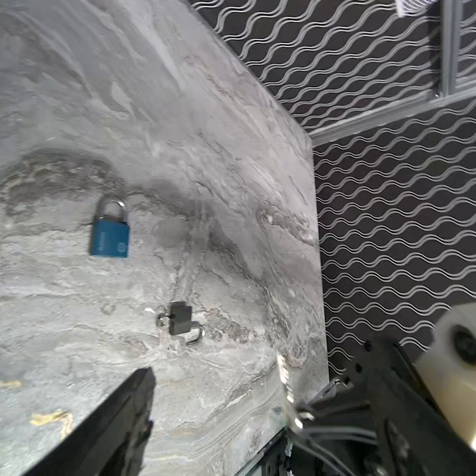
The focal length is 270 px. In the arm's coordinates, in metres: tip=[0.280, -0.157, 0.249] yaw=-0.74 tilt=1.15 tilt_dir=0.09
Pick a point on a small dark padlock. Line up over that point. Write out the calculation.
Small dark padlock: pixel (183, 323)
Spot straight below the gripper: (17, 336)
Offset right in the picture: about 0.165 m
Offset up in the picture: about 0.000 m
Picture right, in the arm's axes = (cos(yaw), sin(yaw)) = (cos(-0.74), sin(-0.74)) = (0.738, -0.674)
Picture up, in the arm's axes = (-sin(yaw), cos(yaw)) = (0.674, 0.738)
Move = offset right * picture right + offset up * picture up = 0.165 * (0.738, -0.674) + 0.000 * (0.674, 0.738) = (0.122, -0.111) m
New position = tip + move = (0.280, -0.157) + (0.122, -0.111) = (0.402, -0.268) m
Distance to move = sqrt(0.122^2 + (-0.111)^2) = 0.165 m
Lined up before moving (within 0.02 m)? 0.165 >= 0.02, so no
